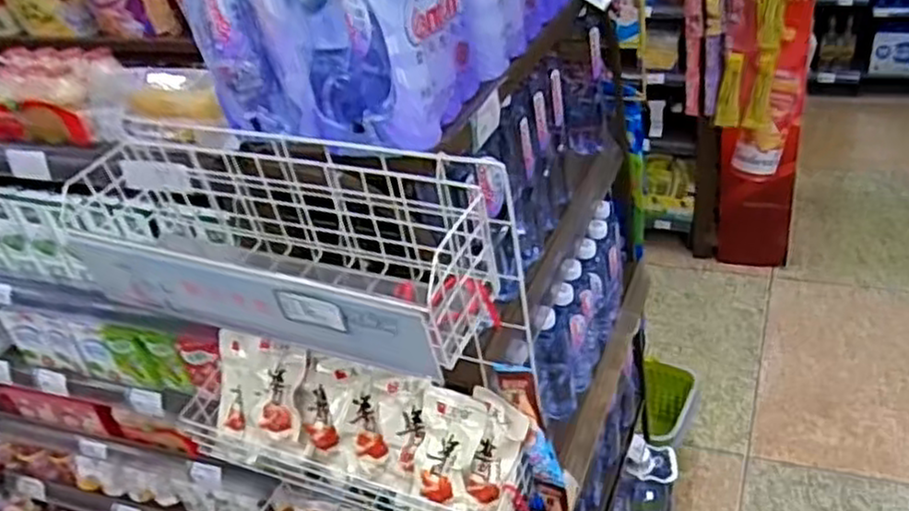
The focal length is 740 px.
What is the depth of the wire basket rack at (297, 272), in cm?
66.0
